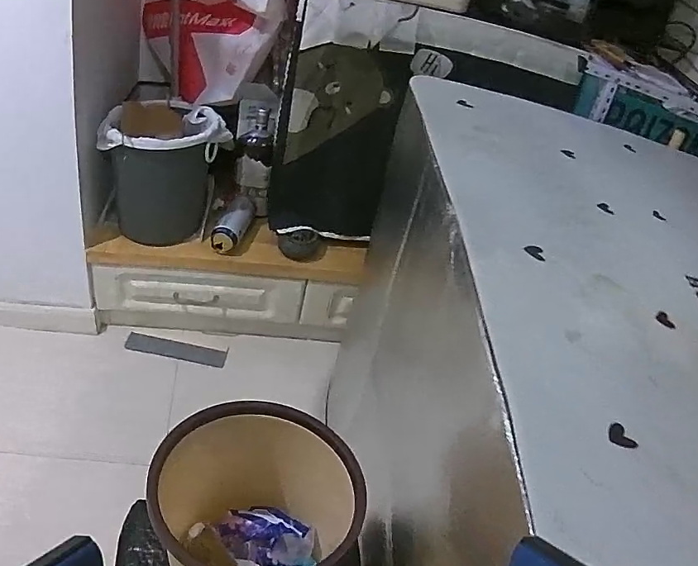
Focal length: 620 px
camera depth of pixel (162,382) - 4.4 feet
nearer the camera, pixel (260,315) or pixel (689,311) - pixel (689,311)
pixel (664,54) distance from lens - 4.8 feet
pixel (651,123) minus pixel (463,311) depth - 1.9 feet
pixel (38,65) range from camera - 3.3 feet
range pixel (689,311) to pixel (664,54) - 3.7 feet
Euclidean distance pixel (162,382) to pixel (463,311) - 3.1 feet
